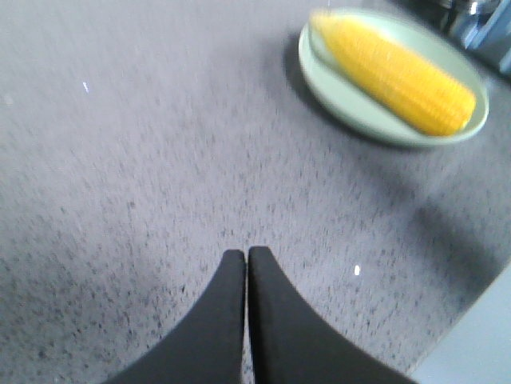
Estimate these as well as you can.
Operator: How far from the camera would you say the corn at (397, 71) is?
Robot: 36.9 centimeters
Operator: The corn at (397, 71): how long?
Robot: 18.4 centimeters
